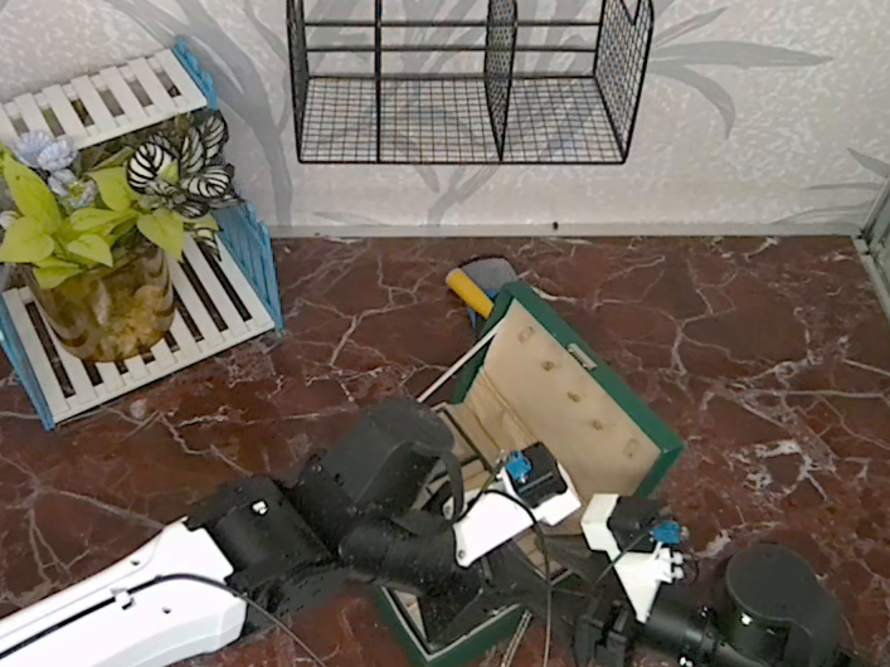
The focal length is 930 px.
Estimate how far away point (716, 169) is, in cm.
120.6
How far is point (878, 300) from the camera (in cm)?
117.2
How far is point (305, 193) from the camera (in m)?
1.228
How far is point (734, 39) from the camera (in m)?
1.063
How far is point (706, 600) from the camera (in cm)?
68.1
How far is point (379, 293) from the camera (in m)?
1.174
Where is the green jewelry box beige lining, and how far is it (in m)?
(545, 423), 0.901 m
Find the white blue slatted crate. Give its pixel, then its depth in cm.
(103, 232), 89.3 cm
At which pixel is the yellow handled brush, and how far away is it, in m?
(476, 282), 1.154 m
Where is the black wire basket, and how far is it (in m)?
(399, 58), 1.075 m
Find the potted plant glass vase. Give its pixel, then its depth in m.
(97, 244), 0.867 m
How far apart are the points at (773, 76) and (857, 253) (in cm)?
28.5
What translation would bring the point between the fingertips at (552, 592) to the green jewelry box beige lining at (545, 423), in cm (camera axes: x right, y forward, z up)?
2.8, 20.7, 10.1
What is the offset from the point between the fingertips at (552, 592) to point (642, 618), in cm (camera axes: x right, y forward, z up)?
6.1, -2.5, -1.1
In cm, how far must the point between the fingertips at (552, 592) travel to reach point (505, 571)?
8.8
